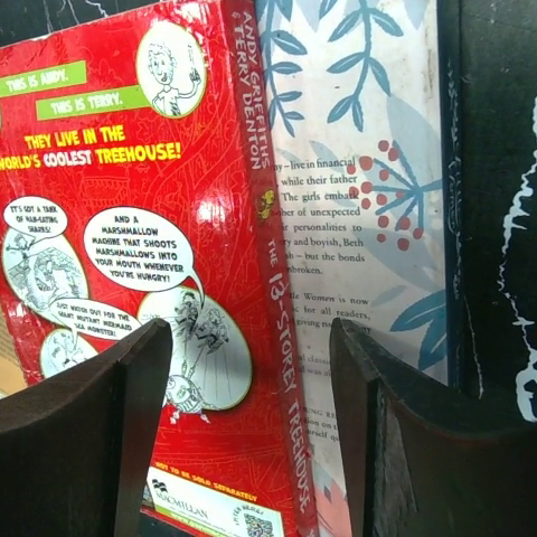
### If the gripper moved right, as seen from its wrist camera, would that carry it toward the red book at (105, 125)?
no

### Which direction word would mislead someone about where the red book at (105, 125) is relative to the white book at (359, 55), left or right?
right

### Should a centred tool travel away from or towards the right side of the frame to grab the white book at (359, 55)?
towards

